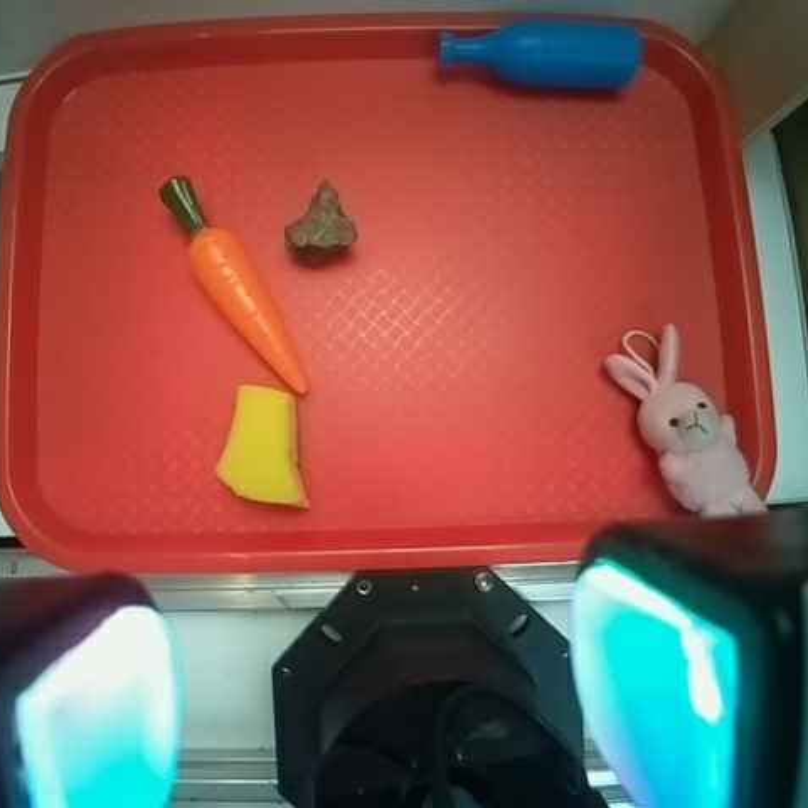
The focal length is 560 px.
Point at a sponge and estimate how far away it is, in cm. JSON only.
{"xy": [265, 445], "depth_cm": 26.2}
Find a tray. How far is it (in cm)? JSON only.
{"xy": [542, 507], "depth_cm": 29.2}
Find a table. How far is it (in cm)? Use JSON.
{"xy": [802, 388], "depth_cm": 30.4}
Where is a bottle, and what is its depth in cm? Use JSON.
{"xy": [549, 56], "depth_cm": 29.3}
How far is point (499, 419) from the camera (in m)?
0.295
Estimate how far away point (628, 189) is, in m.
0.308
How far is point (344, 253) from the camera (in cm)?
30.0
